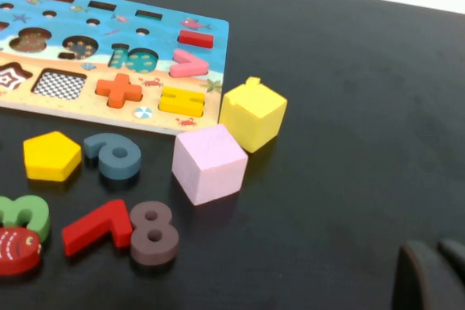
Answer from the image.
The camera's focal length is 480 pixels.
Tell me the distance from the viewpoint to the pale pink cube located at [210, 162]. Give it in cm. About 26.7cm from the camera.
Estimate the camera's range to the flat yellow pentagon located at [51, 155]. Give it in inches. Around 10.7in.
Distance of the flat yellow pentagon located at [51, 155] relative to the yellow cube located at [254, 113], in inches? About 4.8in.
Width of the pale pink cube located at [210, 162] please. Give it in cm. I'd estimate 4.5cm.
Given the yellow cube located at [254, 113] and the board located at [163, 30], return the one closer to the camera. I'd say the yellow cube.
